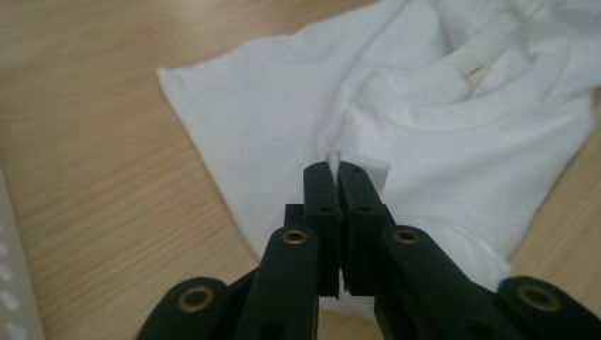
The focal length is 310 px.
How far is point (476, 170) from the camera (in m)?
0.187
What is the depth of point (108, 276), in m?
0.159
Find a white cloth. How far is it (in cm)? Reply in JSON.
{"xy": [437, 87], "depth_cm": 22.4}
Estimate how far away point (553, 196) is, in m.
0.191
